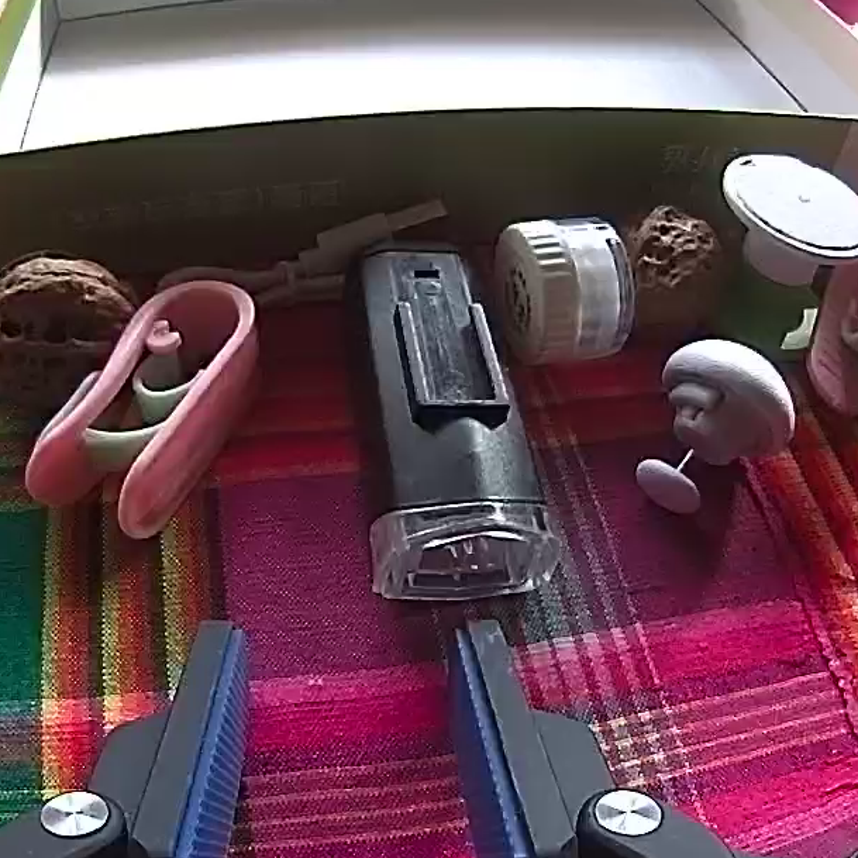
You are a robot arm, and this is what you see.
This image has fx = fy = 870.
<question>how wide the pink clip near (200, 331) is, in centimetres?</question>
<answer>2.4</answer>
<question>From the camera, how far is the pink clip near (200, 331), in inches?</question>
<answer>6.2</answer>
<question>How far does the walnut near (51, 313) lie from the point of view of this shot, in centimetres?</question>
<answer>14.5</answer>
